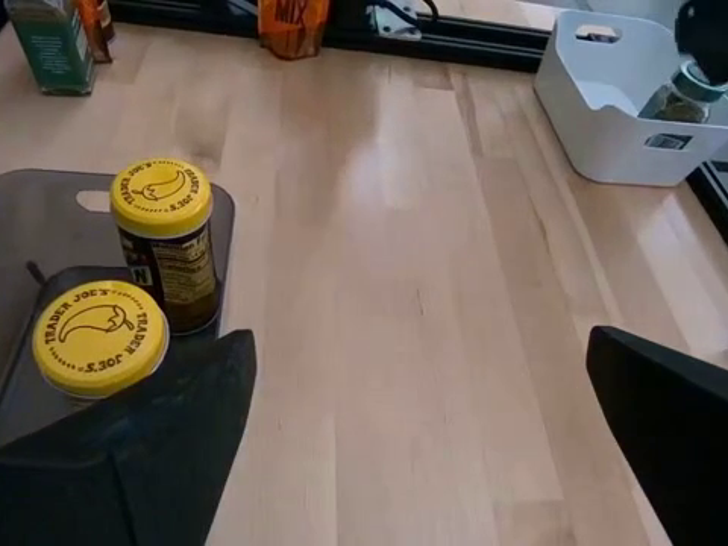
- the surface at (648, 307) camera depth: 40.5 centimetres
- the surface at (595, 375) depth: 10.4 centimetres
- the surface at (203, 301) → the surface at (334, 284) length: 10.3 centimetres
- closer to viewer the surface at (334, 284) vs the surface at (203, 301): The surface at (203, 301)
- the surface at (125, 153) camera range: 41.4 centimetres
- 3D distance between the surface at (317, 381) and the surface at (475, 238): 18.8 centimetres
- measured depth of the surface at (317, 381): 32.1 centimetres
- the surface at (475, 238) depth: 42.0 centimetres
